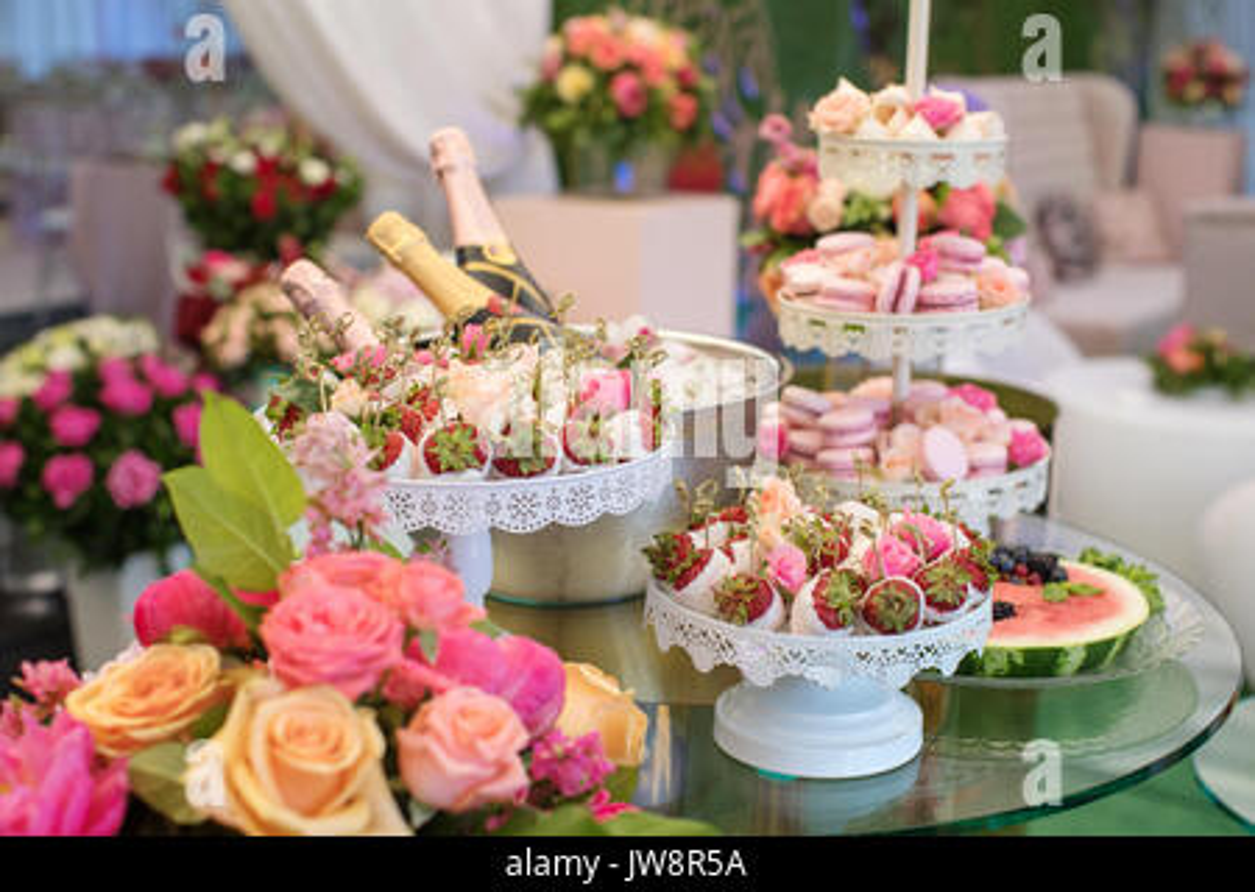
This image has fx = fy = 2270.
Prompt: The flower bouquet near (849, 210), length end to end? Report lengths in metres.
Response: 0.25

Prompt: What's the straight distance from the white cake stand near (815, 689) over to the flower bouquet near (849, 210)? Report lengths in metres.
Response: 0.65

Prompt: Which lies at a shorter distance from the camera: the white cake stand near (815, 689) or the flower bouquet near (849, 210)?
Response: white cake stand

